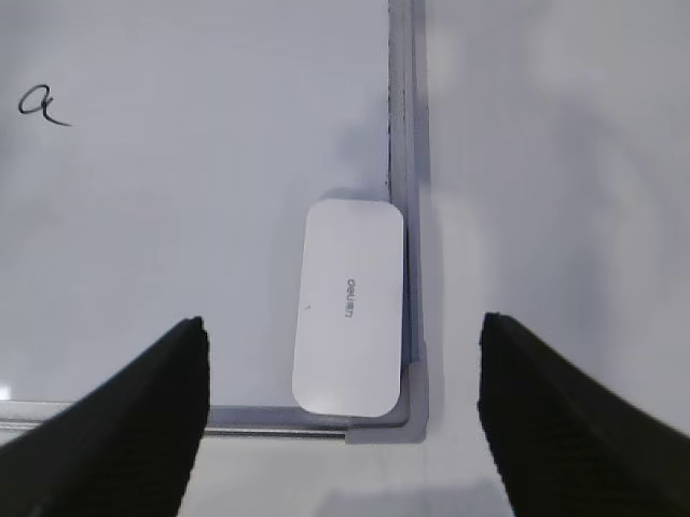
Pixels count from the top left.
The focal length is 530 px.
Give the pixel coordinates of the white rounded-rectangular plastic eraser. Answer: x=347, y=307
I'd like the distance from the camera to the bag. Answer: Bag not found
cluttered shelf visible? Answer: No
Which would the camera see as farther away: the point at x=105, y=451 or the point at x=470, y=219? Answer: The point at x=470, y=219
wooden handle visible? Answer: No
